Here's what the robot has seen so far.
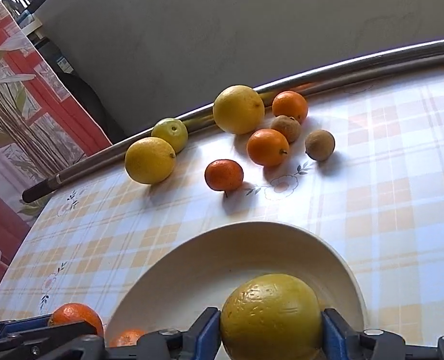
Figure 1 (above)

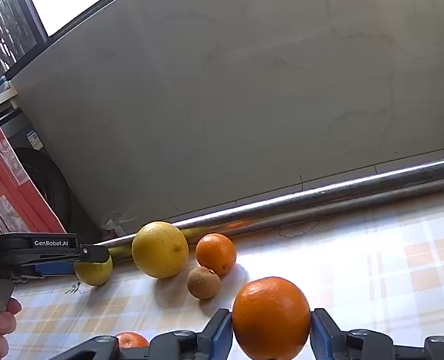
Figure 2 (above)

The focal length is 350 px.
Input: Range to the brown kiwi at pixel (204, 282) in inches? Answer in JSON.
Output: {"estimate_in": 11}
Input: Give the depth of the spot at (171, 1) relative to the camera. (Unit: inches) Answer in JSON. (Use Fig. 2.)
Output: {"estimate_in": 47}
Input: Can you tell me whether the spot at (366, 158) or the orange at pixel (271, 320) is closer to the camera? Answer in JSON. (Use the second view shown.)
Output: {"estimate": "orange at pixel (271, 320)"}
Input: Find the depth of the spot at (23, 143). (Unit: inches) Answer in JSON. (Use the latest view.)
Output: {"estimate_in": 59}
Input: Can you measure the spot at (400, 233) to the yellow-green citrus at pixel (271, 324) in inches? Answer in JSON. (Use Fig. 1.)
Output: {"estimate_in": 5}
